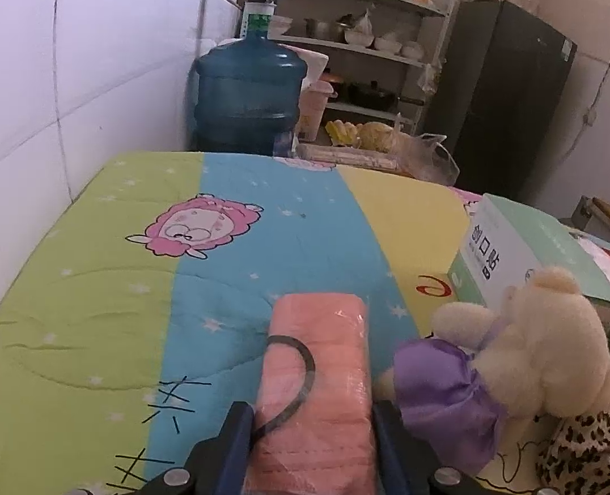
does the spot at pixel x=43, y=375 exceed 60 millimetres in distance from the camera
(yes/no) yes
At which pixel can you see the plastic-wrapped pink towel, and how far away, in millimeters? x=317, y=395, 112 millimetres
Point to a cartoon quilt, then give the depth in millimeters. x=90, y=321, 151 millimetres
Is there a teddy bear in view? (yes/no) yes
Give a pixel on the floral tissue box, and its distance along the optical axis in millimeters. can't see any floral tissue box
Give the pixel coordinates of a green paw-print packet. no green paw-print packet in this image
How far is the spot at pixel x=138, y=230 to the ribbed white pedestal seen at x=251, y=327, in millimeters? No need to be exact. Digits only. no ribbed white pedestal in this image
distance from camera to the spot at pixel x=135, y=353, in millimeters? No need to be exact. Digits only. 140
